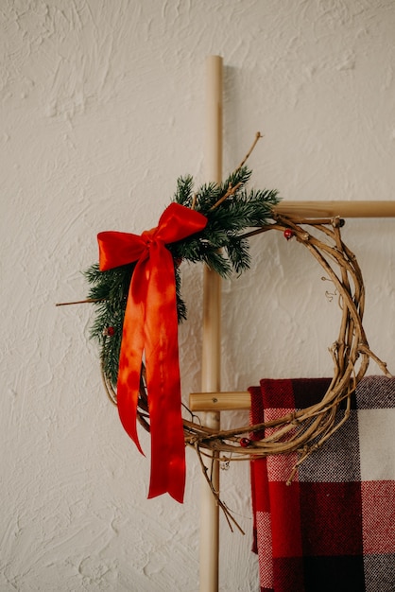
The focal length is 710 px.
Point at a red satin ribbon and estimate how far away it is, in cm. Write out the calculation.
Location: (154, 339)
Edge pixels: (160, 493), (165, 209)
Apparent size = √((165 - 160)² + (493 - 209)²) = 284 px
Actual size ≈ 32.3 cm
Distance from the camera = focal length × actual size / apparent size = 710 × 32.3 / 284 = 80.7 cm
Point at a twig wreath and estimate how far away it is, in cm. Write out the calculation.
Location: (160, 309)
Edge pixels: (228, 519), (256, 136)
Apparent size = √((256 - 228)² + (519 - 136)²) = 384 px
Actual size ≈ 44.7 cm
Distance from the camera = focal length × actual size / apparent size = 710 × 44.7 / 384 = 82.6 cm
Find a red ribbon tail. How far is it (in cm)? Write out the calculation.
Location: (163, 381)
Edge pixels: (160, 251), (177, 500)
Apparent size = √((177 - 160)² + (500 - 251)²) = 250 px
Actual size ≈ 28.2 cm
Distance from the camera = focal length × actual size / apparent size = 710 × 28.2 / 250 = 80.1 cm
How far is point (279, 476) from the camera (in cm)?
85.7
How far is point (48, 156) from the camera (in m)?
0.95
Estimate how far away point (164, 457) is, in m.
0.81
